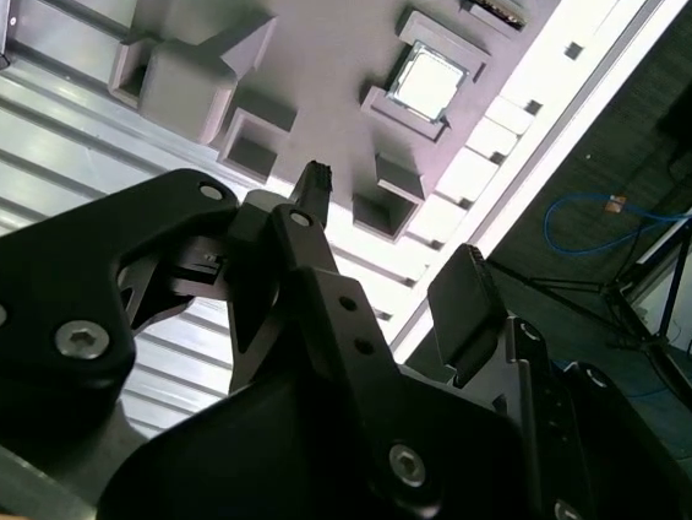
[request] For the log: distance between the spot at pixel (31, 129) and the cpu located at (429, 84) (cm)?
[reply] 27.1 cm
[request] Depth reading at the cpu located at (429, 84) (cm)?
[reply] 29.1 cm
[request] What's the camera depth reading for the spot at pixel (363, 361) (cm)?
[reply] 7.8 cm
